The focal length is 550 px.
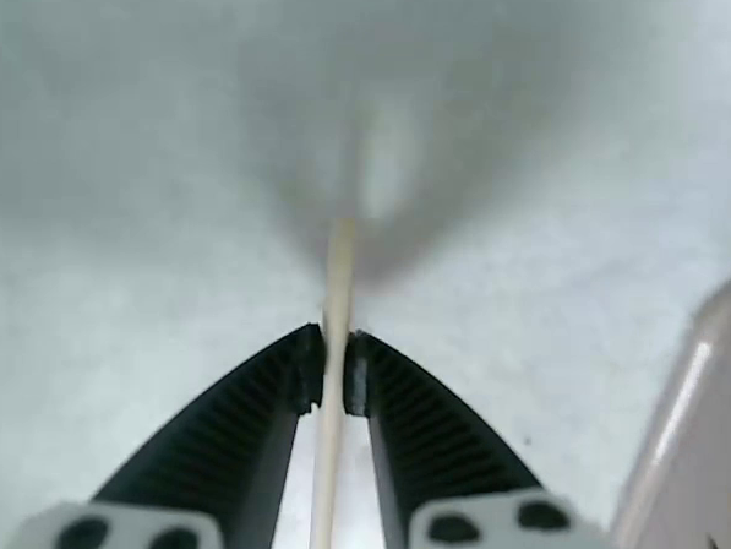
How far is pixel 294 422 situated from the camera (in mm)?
114

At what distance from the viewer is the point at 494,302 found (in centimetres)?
14.5

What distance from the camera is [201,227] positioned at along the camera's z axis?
134 millimetres

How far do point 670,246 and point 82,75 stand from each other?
14.1cm

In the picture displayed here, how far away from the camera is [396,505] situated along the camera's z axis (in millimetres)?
87

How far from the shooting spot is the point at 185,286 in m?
0.142

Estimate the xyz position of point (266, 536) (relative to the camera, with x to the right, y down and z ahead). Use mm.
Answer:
(-18, 46, 98)

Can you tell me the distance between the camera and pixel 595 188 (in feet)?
0.433

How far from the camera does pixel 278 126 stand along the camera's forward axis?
123 mm

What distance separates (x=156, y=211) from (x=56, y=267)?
32mm

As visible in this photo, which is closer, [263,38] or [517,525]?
[517,525]

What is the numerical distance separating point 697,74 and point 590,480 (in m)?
0.118

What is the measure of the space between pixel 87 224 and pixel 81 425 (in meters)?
0.066

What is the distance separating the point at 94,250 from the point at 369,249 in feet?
0.224

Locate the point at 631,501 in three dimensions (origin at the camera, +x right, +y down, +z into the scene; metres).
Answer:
(0.080, 0.069, 0.172)

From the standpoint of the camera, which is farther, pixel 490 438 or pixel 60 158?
pixel 60 158

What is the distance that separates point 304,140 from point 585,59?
6.3 cm

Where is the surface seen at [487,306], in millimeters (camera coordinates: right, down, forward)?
(32, 8, 145)

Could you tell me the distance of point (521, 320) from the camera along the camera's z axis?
147 millimetres

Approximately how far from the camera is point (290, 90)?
0.394ft

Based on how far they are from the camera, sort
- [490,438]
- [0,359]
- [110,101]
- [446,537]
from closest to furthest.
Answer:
[446,537]
[490,438]
[110,101]
[0,359]

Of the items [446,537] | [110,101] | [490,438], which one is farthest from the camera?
[110,101]

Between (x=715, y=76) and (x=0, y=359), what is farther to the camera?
(x=0, y=359)
